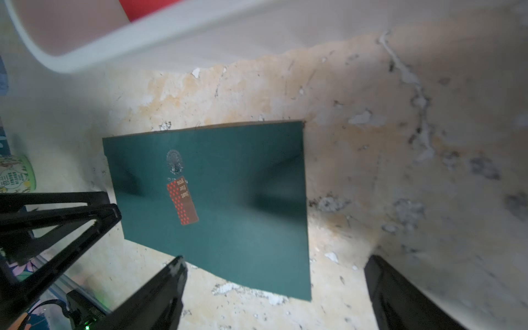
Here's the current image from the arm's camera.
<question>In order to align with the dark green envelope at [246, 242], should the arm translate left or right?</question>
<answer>It's left for the dark green envelope at [246, 242].</answer>
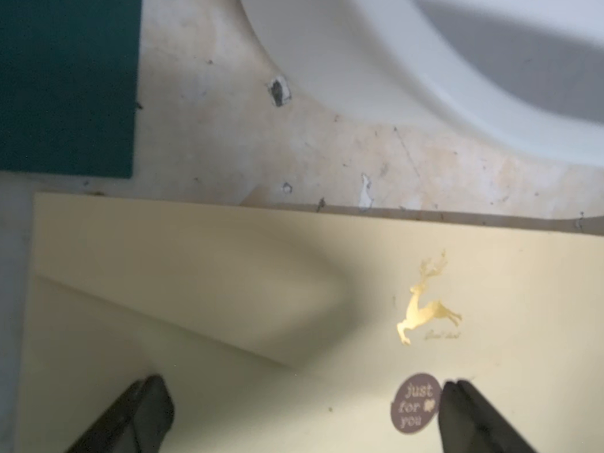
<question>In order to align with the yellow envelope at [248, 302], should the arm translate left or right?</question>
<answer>It's left for the yellow envelope at [248, 302].</answer>
